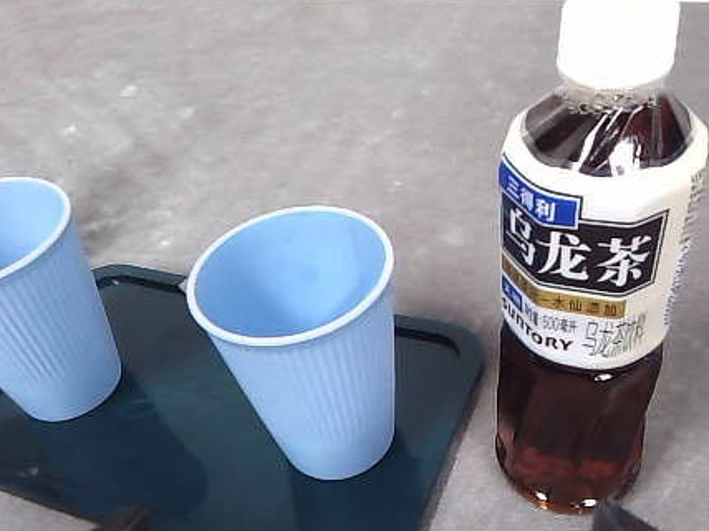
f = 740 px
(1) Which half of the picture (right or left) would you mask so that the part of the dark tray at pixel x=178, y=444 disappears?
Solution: left
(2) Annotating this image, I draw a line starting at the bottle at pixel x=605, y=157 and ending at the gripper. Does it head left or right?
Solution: left
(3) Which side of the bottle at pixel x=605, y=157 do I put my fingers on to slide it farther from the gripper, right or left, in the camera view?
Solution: left
